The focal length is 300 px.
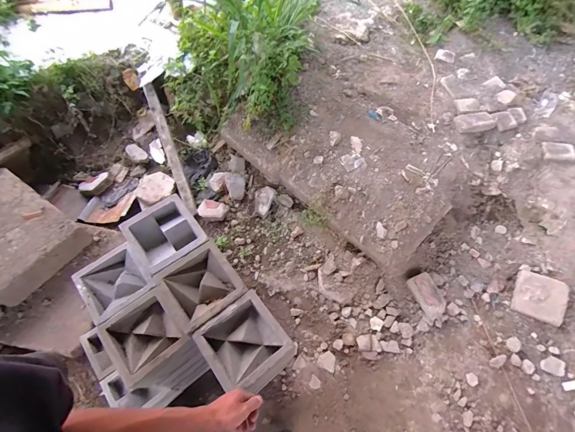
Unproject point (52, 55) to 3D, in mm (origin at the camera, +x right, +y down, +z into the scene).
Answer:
(-1169, -797, 1483)

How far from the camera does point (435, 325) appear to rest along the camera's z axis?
4.633 ft

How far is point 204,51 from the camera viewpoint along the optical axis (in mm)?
1582

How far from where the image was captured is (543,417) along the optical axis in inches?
48.32

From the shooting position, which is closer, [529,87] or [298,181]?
[298,181]

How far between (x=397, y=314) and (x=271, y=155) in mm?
989

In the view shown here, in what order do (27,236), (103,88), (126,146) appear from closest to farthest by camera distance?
(27,236), (103,88), (126,146)

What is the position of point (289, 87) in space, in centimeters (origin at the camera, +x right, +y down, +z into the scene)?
(0.9, -66.0, 153.5)

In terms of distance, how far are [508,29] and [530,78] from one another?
1.290 feet

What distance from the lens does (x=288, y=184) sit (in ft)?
5.039

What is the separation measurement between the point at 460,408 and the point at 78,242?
1.804 metres

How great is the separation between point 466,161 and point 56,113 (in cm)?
209.9

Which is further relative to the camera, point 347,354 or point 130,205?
point 130,205

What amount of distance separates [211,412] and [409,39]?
2306 mm

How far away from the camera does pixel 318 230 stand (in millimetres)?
1566

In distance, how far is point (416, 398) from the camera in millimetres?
1290

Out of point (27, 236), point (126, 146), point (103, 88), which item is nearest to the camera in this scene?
point (27, 236)

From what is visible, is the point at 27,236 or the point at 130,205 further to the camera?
the point at 130,205

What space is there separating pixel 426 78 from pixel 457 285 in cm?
122.2

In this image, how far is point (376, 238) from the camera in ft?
4.632

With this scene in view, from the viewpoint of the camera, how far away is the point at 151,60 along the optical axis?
1645 millimetres

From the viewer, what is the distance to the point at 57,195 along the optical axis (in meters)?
1.512

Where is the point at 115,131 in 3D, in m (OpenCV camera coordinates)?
(-1.002, -0.491, 1.744)
